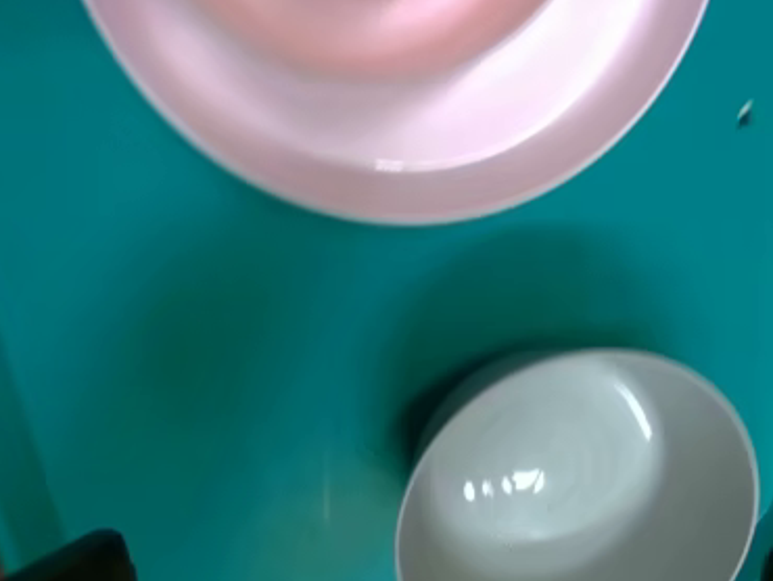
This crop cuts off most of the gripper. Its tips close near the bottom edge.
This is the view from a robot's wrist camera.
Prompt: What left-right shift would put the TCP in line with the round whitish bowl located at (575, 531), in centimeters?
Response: 5.0 centimeters right or so.

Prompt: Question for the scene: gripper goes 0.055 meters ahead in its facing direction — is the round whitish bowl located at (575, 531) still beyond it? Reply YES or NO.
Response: YES

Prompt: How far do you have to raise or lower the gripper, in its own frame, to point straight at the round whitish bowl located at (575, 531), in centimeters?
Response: The gripper should go 11.7 centimeters down.

